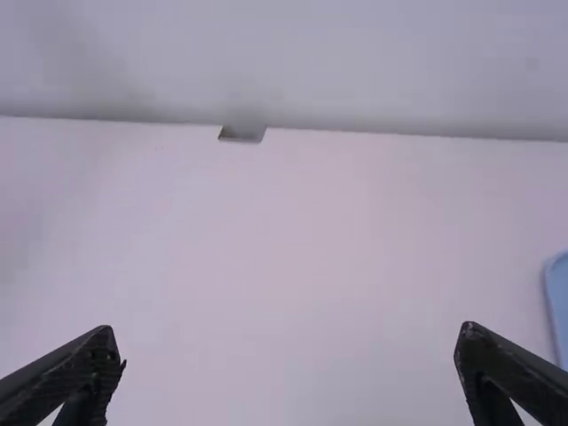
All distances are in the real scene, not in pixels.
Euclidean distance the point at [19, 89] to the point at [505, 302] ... 75 cm
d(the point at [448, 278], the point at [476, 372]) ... 27 cm
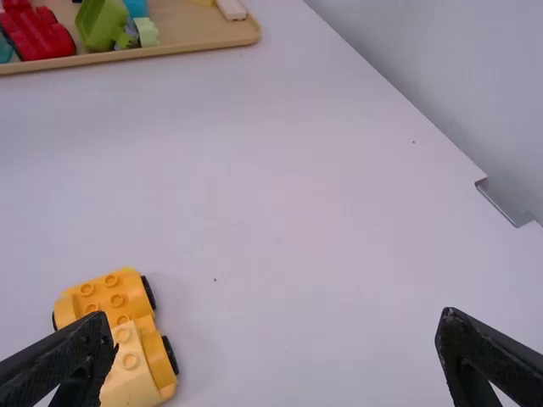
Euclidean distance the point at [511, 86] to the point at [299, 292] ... 33 cm
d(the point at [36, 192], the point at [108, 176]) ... 6 cm
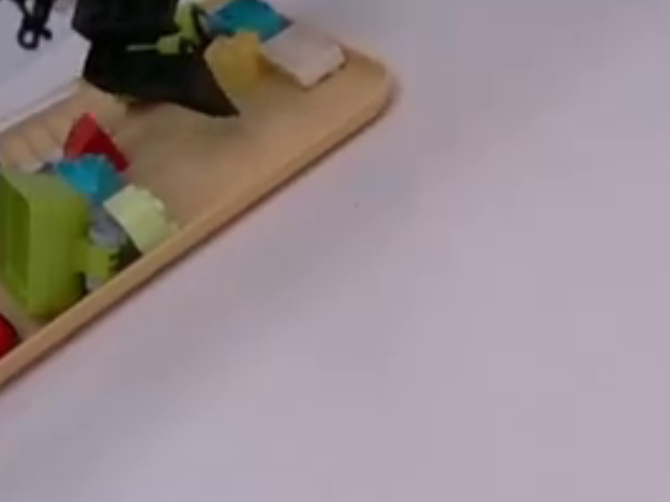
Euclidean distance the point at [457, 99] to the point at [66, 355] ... 25 cm
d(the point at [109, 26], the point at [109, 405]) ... 21 cm
